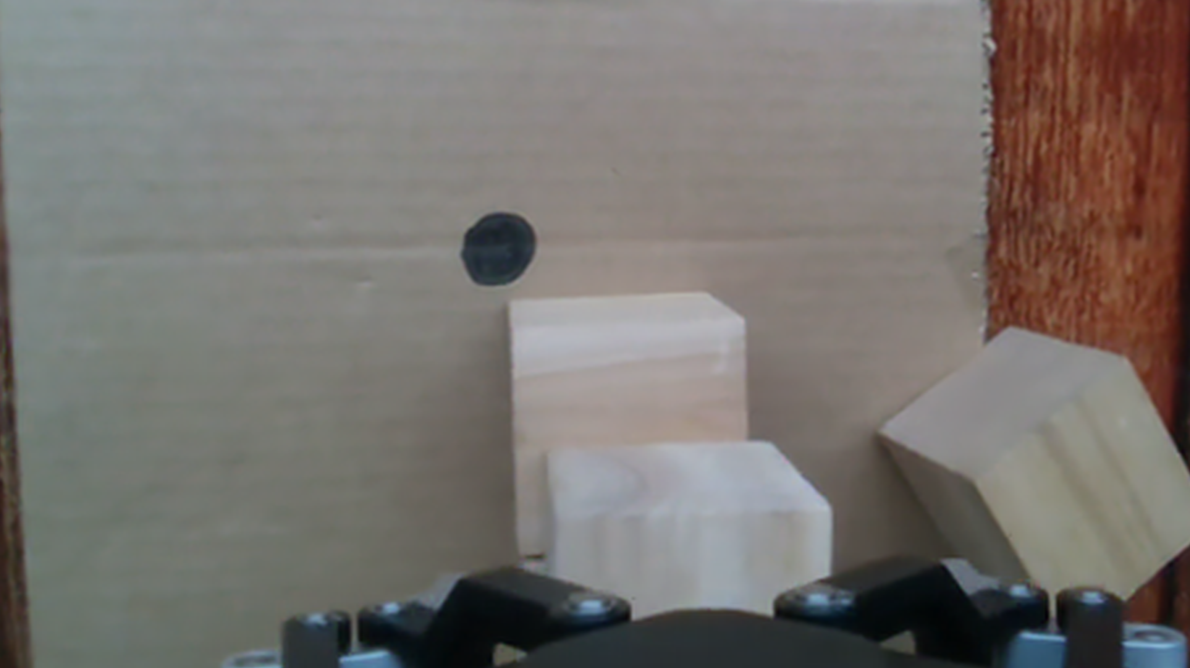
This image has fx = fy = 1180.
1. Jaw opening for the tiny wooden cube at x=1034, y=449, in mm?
76 mm
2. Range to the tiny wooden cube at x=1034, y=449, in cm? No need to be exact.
33 cm
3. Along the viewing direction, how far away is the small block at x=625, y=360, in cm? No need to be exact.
30 cm
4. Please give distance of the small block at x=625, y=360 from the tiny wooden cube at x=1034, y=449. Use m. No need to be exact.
0.12 m
